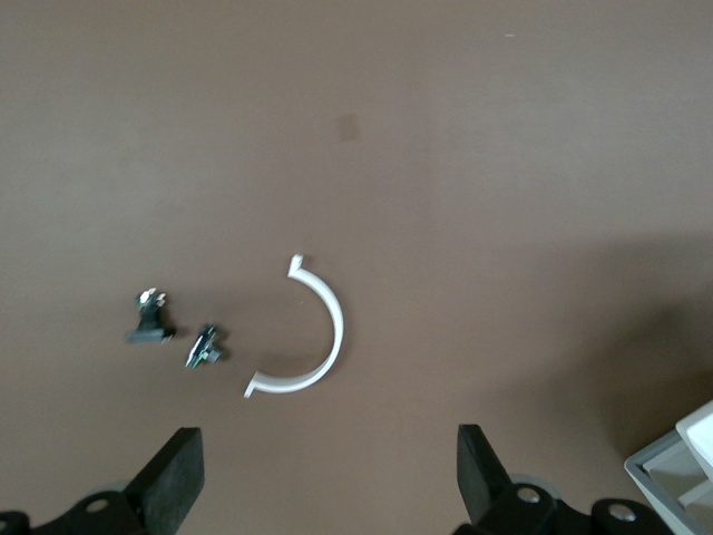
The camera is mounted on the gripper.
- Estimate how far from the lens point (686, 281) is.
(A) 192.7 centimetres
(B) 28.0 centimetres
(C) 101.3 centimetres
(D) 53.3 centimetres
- (D)
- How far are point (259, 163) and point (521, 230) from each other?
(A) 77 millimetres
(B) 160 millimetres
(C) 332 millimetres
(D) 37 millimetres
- (C)
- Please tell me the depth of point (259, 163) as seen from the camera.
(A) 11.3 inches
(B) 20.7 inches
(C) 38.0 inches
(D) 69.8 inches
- (B)
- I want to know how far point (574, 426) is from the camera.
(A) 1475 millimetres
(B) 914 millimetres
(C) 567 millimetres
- (C)
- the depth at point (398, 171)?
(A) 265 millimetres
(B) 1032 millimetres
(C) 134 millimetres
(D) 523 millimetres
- (D)
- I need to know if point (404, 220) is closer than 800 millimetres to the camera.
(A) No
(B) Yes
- (B)
